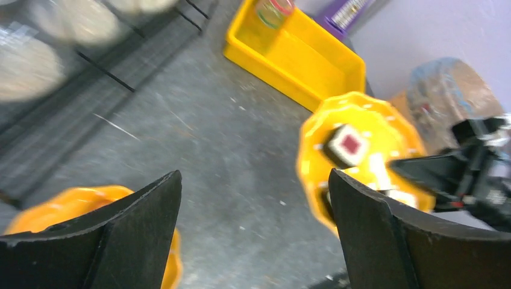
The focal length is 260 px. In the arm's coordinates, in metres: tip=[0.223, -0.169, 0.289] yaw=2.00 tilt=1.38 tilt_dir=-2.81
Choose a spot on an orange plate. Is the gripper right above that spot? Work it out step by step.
Orange plate: pixel (79, 200)
Going straight down, the gripper lands at: (162, 239)
Gap right in the image: about -0.110 m
Gap up in the image: about 0.036 m
Image right, in the arm's axes = (cos(yaw), sin(yaw)) = (cos(2.00), sin(2.00)) = (-0.416, 0.909)
Image up, in the arm's axes = (-sin(yaw), cos(yaw)) = (-0.909, -0.416)
Move = gap right * image right + gap up * image up = -0.110 * (-0.416, 0.909) + 0.036 * (-0.909, -0.416) = (0.013, -0.115) m
Target = tip + move = (0.223, -0.169) + (0.013, -0.115) = (0.236, -0.284) m
Length of the move = sqrt(0.013^2 + (-0.115)^2) = 0.116 m
Lined up (within 0.02 m)? 0.116 >= 0.02, so no
